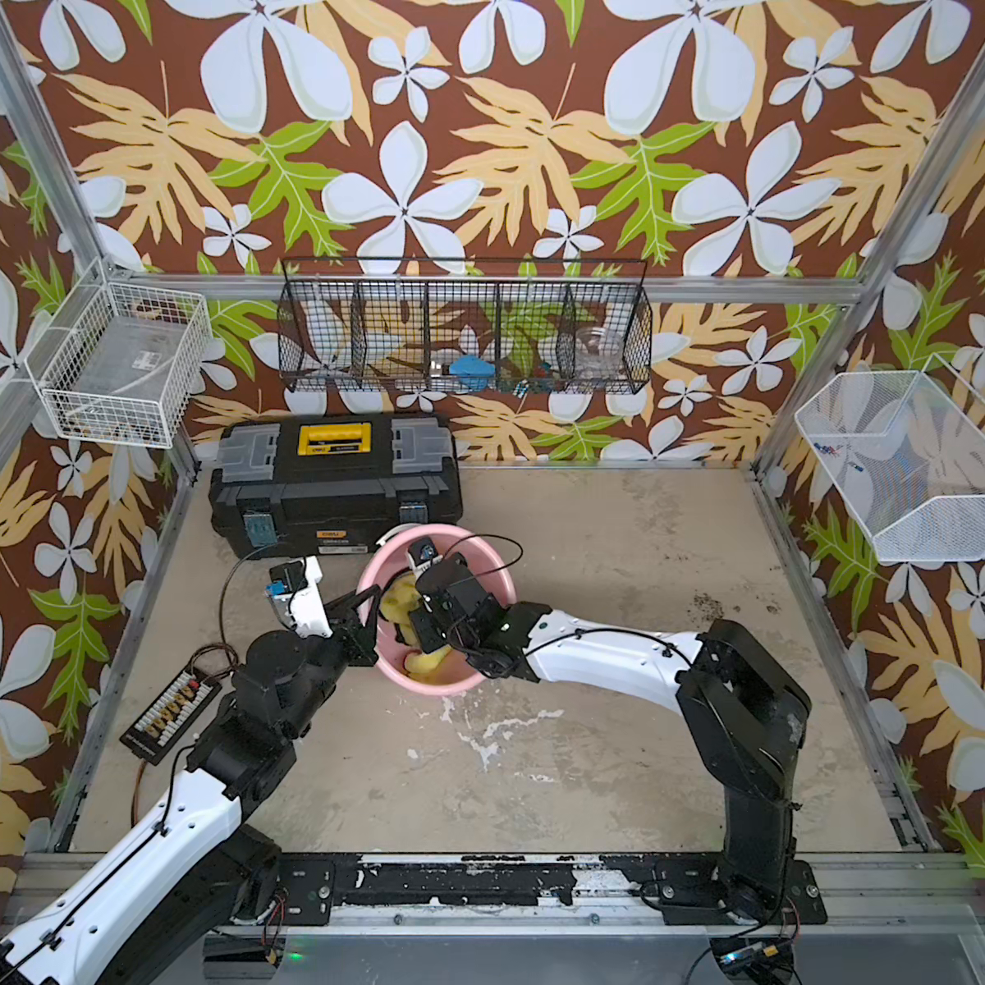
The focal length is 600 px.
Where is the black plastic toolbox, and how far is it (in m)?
(320, 482), 0.966 m
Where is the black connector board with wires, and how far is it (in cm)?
(153, 734), 87.0 cm
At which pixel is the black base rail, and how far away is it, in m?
(293, 890), 0.755 m
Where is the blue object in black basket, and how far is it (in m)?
(474, 371), 0.963 m
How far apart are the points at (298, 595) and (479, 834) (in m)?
0.424
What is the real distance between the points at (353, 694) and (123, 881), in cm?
47.8
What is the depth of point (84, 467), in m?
0.919
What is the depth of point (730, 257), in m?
0.931
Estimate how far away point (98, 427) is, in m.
0.802
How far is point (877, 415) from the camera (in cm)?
94.5
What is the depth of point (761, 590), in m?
1.046
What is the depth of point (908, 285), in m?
0.885
